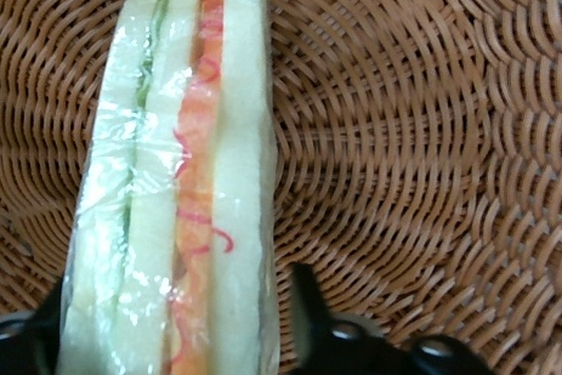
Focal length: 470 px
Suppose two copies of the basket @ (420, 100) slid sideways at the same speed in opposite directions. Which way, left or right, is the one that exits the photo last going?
left
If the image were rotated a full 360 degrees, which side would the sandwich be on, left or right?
left
